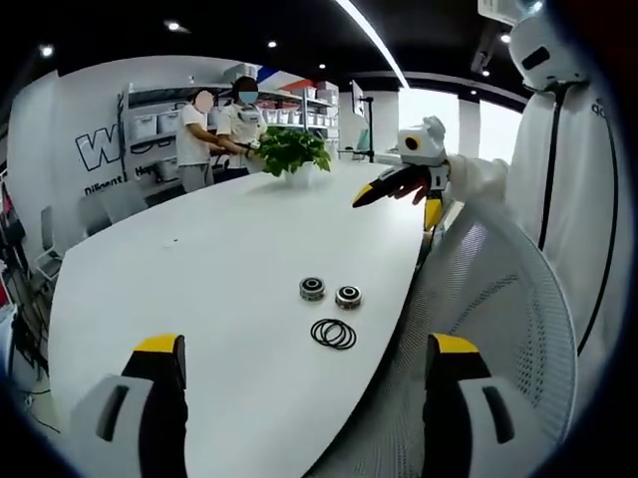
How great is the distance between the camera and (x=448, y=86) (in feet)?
10.33

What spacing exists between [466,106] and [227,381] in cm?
581.4

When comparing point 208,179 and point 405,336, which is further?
point 208,179

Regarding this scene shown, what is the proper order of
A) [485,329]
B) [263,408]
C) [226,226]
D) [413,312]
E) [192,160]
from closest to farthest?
[485,329]
[263,408]
[413,312]
[226,226]
[192,160]

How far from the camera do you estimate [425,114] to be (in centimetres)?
383.3

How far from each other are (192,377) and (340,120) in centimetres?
567.7

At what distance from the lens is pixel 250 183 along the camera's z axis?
114.4cm

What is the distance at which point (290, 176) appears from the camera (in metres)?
0.97

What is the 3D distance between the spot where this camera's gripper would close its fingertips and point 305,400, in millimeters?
136

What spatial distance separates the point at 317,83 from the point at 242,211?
14.988ft

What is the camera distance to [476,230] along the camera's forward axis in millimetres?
260

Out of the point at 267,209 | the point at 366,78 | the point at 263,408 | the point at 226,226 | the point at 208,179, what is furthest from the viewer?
the point at 366,78

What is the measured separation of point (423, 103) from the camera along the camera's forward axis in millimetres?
3733

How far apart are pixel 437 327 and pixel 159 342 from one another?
292mm

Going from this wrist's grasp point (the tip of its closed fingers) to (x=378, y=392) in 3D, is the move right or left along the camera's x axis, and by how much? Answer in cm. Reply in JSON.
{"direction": "right", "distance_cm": 7.3}

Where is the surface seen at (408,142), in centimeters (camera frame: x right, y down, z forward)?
(15.1, -16.0, 28.8)

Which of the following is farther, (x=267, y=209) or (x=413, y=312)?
(x=267, y=209)

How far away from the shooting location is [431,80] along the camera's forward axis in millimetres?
3234

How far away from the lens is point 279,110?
274.2 cm

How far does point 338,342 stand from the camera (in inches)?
10.14

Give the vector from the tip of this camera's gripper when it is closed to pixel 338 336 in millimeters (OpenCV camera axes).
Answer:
(29, 68, 148)

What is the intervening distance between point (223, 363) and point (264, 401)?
0.08 metres

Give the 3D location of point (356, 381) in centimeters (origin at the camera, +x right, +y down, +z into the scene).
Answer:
(4.9, 16.3, 20.4)

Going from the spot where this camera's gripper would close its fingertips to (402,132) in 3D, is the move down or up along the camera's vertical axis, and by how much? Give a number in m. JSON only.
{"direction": "up", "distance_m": 0.236}

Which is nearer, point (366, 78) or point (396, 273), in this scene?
point (396, 273)

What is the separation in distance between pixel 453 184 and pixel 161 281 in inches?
24.87

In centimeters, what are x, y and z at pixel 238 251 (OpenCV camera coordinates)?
(-17.9, 2.2, 47.7)
